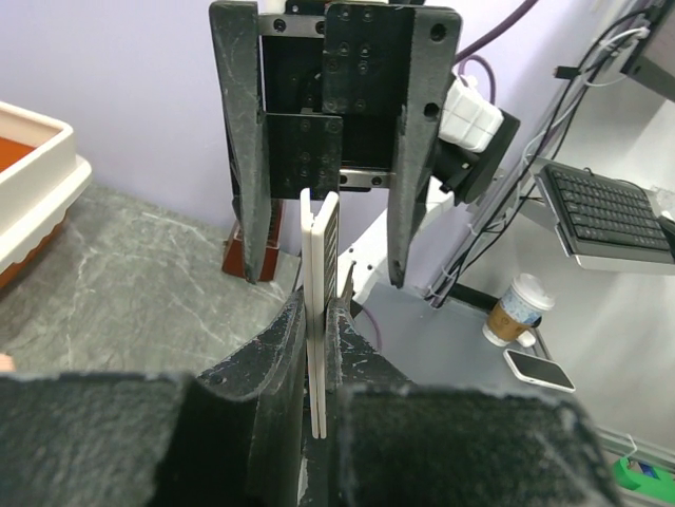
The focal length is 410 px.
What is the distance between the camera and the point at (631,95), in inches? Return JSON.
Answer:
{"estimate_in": 28.9}
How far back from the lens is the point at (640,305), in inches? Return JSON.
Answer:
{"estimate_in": 39.3}
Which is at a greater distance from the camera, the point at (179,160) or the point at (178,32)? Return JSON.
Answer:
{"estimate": "point at (179,160)"}
